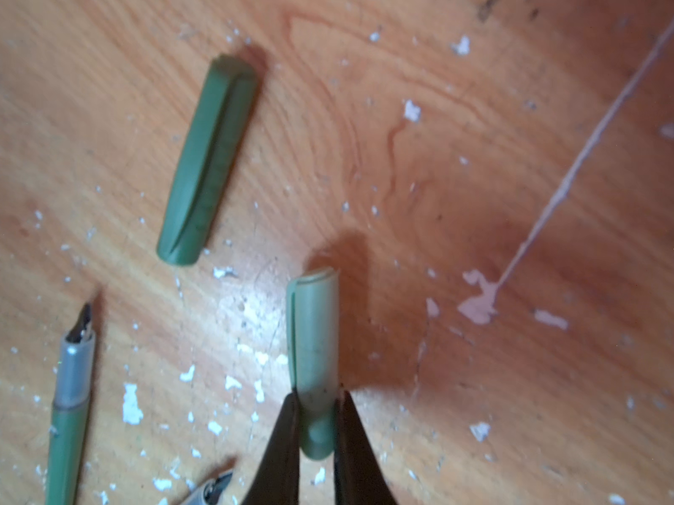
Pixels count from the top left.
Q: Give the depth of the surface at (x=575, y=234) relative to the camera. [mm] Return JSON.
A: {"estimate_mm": 85}
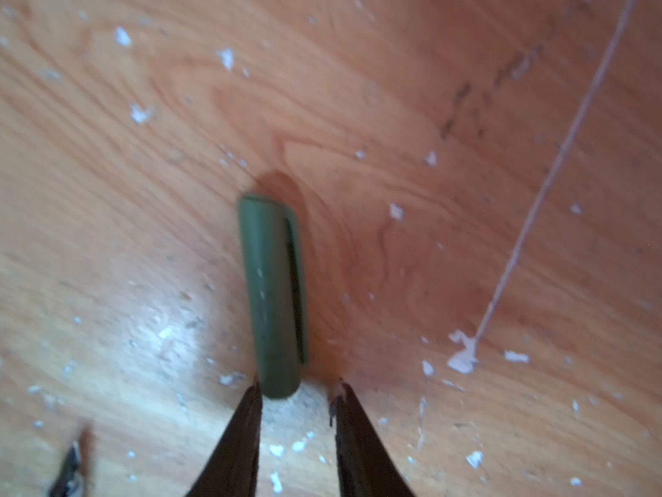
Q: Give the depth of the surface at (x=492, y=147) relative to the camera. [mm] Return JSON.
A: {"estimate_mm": 94}
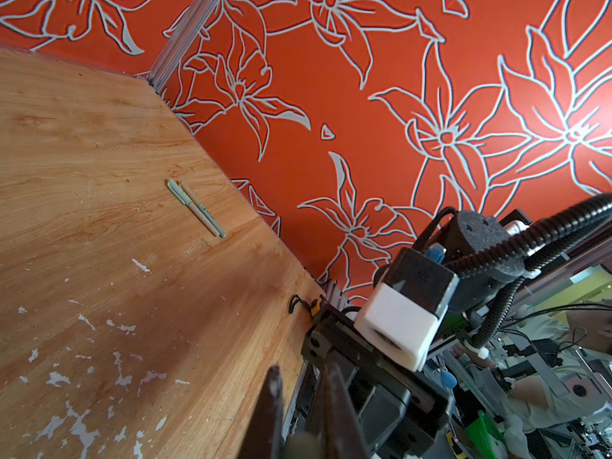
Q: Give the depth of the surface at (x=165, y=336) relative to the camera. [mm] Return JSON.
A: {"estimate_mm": 380}
